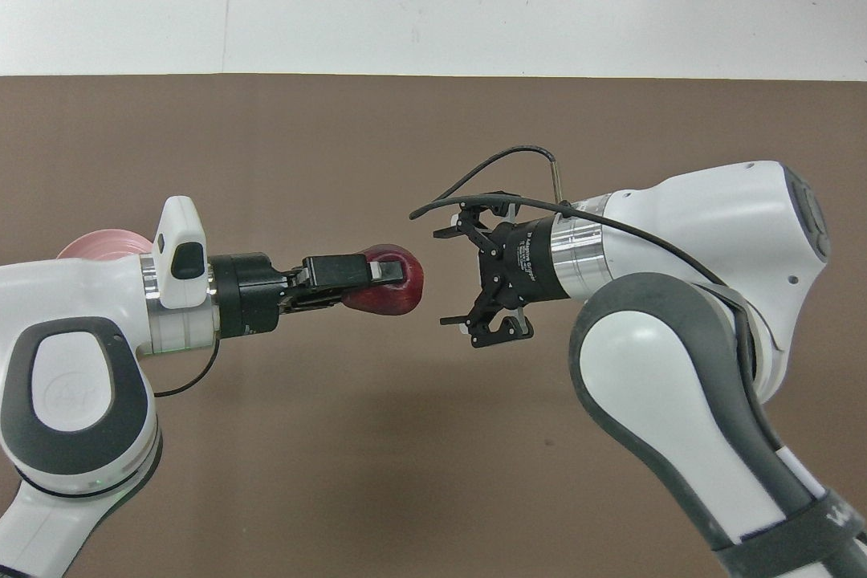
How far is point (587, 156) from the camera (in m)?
0.920
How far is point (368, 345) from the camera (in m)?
0.865
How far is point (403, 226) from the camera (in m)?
0.896
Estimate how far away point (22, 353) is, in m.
0.378
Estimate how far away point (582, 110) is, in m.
0.926
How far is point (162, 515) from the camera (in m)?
0.817
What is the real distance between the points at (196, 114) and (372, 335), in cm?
47.8
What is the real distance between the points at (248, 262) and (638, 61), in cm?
76.6
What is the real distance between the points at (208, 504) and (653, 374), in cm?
75.8
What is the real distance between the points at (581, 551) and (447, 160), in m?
0.647
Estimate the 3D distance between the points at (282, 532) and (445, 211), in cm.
55.4
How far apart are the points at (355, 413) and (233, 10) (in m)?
0.716
